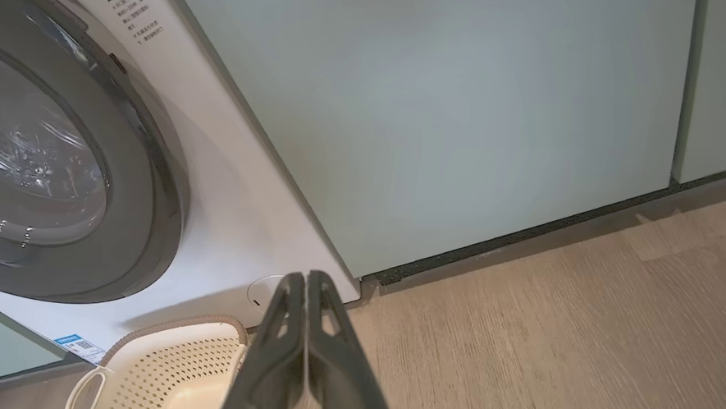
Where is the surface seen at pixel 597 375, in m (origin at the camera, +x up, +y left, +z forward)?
(-0.192, -0.261, 0.470)

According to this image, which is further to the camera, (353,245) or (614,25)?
(353,245)

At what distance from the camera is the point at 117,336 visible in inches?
25.78

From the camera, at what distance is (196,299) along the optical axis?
597 millimetres

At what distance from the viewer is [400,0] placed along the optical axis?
35.5cm

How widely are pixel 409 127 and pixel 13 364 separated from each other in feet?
2.988

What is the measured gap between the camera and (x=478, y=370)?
20.33 inches

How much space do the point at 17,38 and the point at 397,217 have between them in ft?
1.395

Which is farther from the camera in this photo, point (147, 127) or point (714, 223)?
point (714, 223)

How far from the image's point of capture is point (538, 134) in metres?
0.457

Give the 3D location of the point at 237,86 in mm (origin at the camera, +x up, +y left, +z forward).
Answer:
(115, 122, 384)

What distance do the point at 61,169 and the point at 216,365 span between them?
1.221ft

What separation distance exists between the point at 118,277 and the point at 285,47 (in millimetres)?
379

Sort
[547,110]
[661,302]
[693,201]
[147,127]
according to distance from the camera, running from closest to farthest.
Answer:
[147,127] < [547,110] < [661,302] < [693,201]

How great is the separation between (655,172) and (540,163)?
5.59 inches

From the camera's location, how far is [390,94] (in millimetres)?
409

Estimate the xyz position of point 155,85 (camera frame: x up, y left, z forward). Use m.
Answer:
(0.117, 0.201, 0.373)

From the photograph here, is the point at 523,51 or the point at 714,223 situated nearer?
the point at 523,51

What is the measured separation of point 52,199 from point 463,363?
57.7 centimetres

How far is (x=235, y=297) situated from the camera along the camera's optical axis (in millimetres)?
600

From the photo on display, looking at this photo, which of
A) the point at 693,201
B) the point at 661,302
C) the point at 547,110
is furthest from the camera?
the point at 693,201

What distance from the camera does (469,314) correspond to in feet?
1.898

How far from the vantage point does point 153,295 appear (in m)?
0.584
